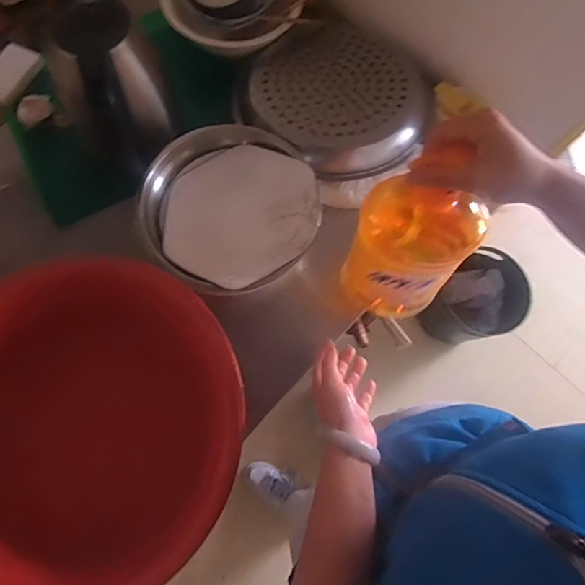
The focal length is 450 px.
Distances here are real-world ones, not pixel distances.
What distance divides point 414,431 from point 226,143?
1.327 ft

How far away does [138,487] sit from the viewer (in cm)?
47.9

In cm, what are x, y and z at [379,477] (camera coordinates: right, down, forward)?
(8.2, 17.6, 45.9)

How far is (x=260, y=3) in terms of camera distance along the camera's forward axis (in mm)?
690

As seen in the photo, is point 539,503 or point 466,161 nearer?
point 539,503

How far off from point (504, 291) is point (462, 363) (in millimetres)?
323

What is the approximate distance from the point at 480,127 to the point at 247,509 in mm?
1208

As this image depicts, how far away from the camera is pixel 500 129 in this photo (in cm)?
34.5

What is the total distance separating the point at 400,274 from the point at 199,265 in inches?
9.74

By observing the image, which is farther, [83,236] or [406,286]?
[83,236]

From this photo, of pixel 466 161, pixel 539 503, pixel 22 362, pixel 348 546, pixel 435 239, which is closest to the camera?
pixel 539 503

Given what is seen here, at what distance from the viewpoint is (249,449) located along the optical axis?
50.08 inches

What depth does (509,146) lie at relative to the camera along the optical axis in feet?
1.146

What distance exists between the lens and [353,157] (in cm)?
61.8

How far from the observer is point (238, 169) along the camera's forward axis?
58.5 cm

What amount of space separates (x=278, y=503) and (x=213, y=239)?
2.823 feet

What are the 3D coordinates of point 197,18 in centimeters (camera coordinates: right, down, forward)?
(-14.5, -41.5, 63.7)

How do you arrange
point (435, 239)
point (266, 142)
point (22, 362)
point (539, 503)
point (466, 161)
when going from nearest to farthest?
point (539, 503) < point (466, 161) < point (22, 362) < point (435, 239) < point (266, 142)

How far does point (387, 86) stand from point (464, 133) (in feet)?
1.126

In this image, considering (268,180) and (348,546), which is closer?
(348,546)

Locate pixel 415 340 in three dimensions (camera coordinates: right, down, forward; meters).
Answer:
(0.400, 0.148, 1.530)

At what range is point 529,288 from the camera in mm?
1205

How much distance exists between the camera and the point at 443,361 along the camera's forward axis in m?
1.511
